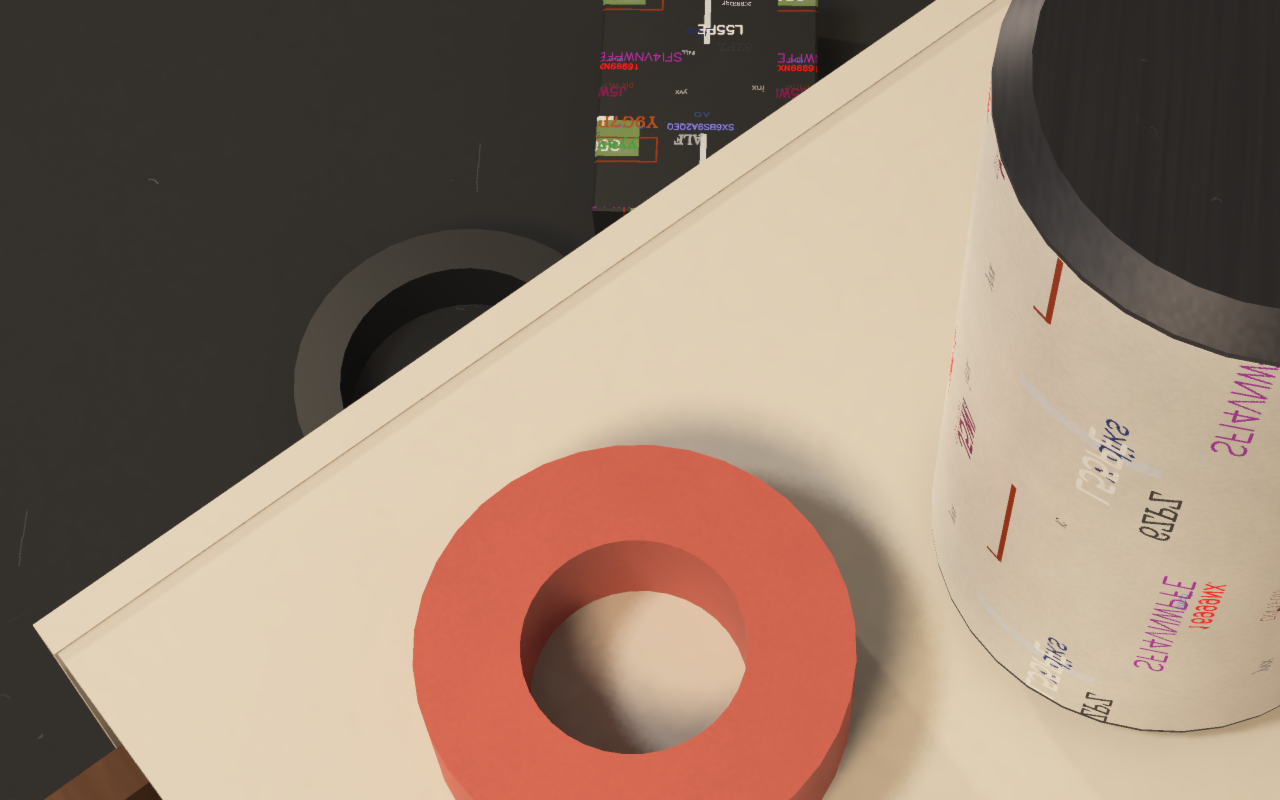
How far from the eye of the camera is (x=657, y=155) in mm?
842

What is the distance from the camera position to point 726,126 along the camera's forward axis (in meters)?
0.846

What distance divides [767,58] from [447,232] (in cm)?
12.0

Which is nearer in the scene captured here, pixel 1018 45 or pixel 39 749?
pixel 1018 45

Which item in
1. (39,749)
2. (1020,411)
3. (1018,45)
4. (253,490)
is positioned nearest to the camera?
(1018,45)

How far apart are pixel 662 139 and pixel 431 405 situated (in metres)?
0.450

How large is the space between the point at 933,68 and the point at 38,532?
47.1 cm

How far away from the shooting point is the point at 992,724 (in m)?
0.378

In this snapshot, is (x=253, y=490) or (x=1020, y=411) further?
(x=253, y=490)

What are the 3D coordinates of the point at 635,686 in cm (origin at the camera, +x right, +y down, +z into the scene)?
(-0.1, 4.2, 38.3)

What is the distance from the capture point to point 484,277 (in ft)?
2.745

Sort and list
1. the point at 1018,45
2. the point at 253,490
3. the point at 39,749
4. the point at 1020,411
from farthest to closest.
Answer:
1. the point at 39,749
2. the point at 253,490
3. the point at 1020,411
4. the point at 1018,45

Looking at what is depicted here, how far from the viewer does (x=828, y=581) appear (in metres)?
0.368

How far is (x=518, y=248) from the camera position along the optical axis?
32.86 inches

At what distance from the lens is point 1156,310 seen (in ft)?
0.895

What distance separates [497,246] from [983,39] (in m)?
0.417

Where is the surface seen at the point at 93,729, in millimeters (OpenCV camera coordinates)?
(-166, 100, 793)

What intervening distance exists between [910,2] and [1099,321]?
63.4cm

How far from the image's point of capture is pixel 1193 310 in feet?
0.890

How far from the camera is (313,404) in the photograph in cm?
81.3

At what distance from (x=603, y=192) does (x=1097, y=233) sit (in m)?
0.567

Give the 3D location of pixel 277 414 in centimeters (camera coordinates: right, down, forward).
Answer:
(-11.6, 0.5, 83.9)

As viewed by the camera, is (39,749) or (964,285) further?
(39,749)
